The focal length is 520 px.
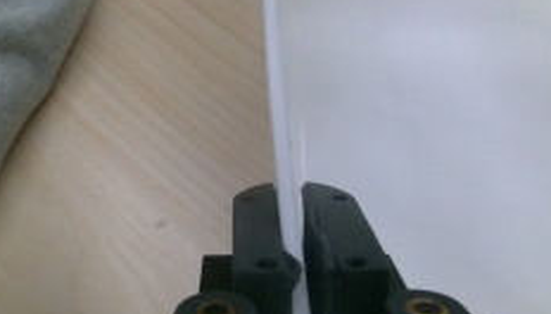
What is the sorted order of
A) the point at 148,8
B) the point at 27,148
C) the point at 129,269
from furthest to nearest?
the point at 148,8 → the point at 27,148 → the point at 129,269

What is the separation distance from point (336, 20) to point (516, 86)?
8.1 cm

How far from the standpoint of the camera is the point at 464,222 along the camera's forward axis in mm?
188

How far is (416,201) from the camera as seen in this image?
0.19 metres

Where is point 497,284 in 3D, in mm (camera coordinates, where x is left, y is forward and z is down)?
(-75, 176, 43)

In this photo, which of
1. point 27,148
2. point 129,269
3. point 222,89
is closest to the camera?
point 129,269

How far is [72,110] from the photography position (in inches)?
8.36

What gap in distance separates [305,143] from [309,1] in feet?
0.26

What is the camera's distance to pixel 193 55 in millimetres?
232

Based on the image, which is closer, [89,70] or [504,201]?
[504,201]

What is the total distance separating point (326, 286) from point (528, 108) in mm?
174

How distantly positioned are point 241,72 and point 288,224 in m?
0.15

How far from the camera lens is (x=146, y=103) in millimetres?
216

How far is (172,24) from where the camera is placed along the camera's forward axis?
0.797 feet

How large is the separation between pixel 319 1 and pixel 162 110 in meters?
0.09

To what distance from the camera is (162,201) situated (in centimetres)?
19.0

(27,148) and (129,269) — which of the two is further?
(27,148)

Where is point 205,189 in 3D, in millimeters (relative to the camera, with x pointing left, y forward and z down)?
(27, 194, 12)

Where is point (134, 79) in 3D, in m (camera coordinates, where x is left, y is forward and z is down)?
(0.061, 0.223, -0.033)

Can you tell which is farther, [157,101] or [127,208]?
[157,101]

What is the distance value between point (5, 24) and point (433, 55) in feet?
0.57

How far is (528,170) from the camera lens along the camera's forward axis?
0.20m

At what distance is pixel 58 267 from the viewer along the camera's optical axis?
173 mm
